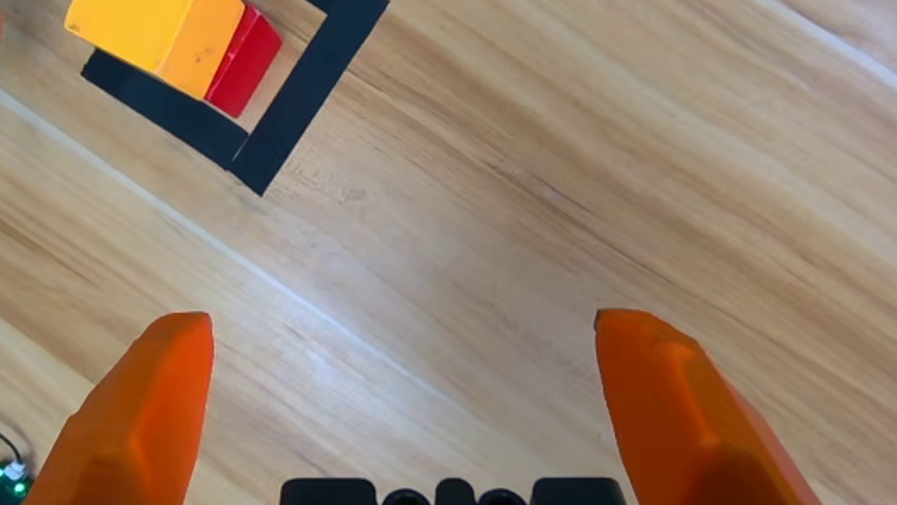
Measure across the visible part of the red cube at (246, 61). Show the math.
True span: about 4.1 cm
Edges: (224, 111), (266, 20)
Span in the image = sqrt((266 - 224)^2 + (111 - 20)^2) = 100 px
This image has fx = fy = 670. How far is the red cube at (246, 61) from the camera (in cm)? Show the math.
Depth = focal length * true span / span in the image = 670 * 4.1 / 100 = 27.5 cm
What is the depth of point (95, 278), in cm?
31.2
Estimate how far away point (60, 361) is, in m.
0.317
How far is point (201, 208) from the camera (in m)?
0.304
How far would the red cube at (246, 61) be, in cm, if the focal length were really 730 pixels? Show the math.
Depth = focal length * true span / span in the image = 730 * 4.1 / 100 = 29.9 cm
